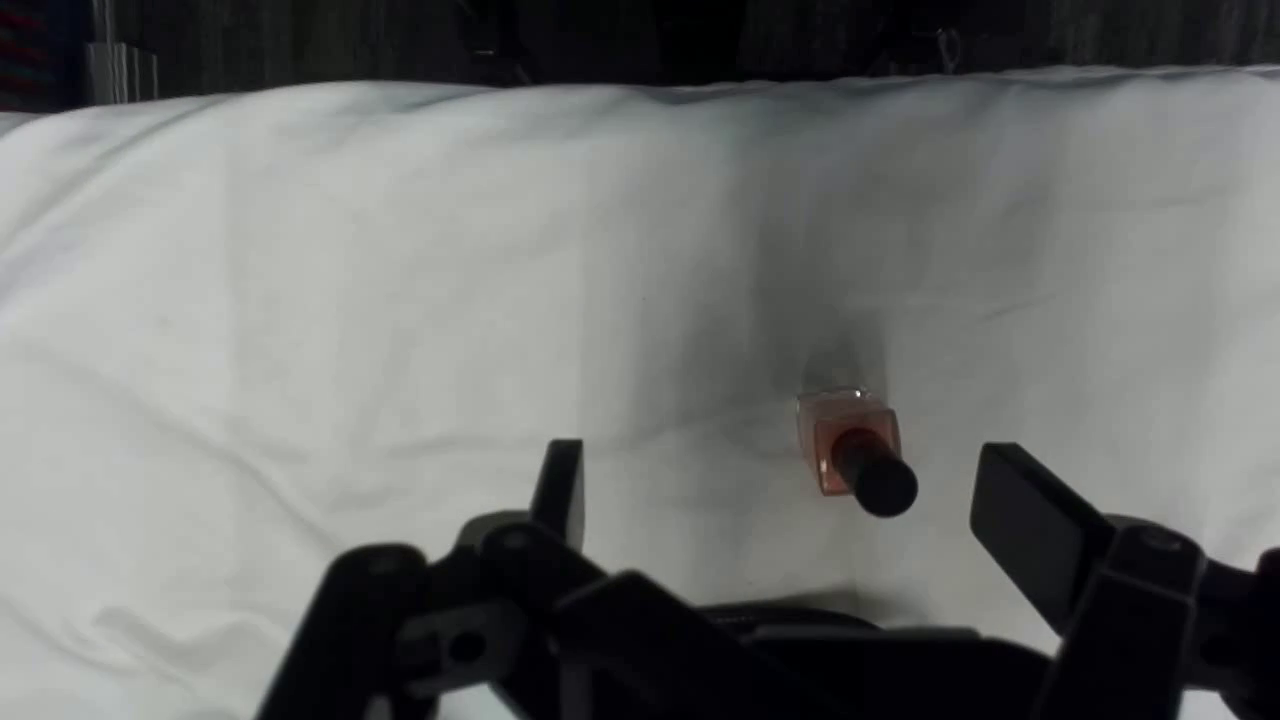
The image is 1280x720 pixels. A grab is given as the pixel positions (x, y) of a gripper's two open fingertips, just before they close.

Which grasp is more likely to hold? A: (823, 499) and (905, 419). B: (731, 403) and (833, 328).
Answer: A

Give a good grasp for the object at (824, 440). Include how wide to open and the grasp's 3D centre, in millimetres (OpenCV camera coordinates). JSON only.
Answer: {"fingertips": [[812, 496], [911, 416]], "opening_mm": 40, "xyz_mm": [69, 30, 232]}

